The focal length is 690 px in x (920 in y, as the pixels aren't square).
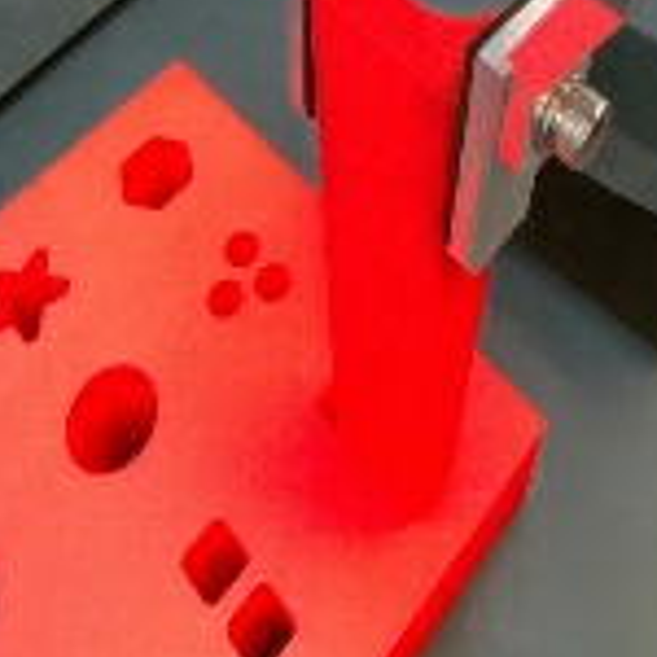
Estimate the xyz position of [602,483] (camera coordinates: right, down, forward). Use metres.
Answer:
(0.116, 0.049, 0.287)

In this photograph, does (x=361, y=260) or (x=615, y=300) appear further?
(x=615, y=300)

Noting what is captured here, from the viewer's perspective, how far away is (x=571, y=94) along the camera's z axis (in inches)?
3.91

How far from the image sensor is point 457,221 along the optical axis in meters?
0.126

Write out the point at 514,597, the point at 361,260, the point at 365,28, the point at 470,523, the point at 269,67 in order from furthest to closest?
the point at 269,67 → the point at 514,597 → the point at 470,523 → the point at 361,260 → the point at 365,28

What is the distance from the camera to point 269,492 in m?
0.249

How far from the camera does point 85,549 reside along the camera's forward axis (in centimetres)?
24.7

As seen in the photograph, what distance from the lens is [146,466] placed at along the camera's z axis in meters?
0.257

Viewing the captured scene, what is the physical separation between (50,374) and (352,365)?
138mm

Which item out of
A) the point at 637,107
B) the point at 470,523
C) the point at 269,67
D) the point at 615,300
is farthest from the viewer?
the point at 269,67

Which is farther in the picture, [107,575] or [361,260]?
[107,575]

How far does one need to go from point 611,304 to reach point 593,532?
0.276 ft

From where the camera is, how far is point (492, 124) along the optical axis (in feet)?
0.354

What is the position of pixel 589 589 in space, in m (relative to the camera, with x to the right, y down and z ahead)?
(0.103, 0.078, 0.270)

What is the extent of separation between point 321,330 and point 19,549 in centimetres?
12.4

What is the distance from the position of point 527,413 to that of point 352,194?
0.129m

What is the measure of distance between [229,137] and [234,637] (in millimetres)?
169

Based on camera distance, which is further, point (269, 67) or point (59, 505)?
point (269, 67)

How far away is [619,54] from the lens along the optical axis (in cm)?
35.4

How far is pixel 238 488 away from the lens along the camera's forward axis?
0.251 m

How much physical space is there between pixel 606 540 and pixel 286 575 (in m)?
0.134

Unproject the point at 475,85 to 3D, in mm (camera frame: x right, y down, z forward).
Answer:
(23, -29, 107)

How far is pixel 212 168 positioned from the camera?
1.035ft
